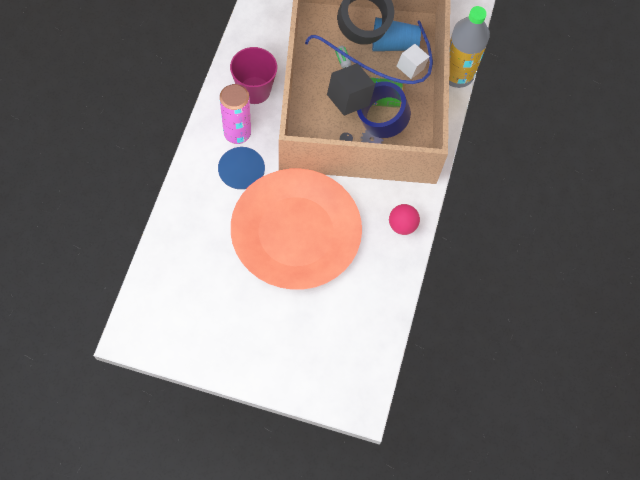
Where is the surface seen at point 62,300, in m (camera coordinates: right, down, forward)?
(-0.705, 0.166, 2.360)

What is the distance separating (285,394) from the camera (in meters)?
1.468

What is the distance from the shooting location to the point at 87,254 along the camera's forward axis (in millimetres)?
2414

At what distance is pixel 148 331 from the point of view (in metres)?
1.499

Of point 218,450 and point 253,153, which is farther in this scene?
point 218,450

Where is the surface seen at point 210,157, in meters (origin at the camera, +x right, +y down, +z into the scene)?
(-0.207, -0.156, 1.633)

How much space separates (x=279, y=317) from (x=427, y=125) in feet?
1.585

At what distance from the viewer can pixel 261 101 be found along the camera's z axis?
1.677 m

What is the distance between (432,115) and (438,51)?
0.126 metres

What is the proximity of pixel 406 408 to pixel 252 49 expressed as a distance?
1.100 meters

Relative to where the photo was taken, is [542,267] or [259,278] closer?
[259,278]

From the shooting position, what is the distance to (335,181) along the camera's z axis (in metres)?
1.602

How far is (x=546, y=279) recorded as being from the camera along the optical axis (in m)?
2.449

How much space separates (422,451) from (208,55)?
1.354 m

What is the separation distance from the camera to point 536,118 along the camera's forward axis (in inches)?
104.36

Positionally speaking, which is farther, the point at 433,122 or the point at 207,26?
the point at 207,26

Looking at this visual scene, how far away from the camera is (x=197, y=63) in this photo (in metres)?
2.670
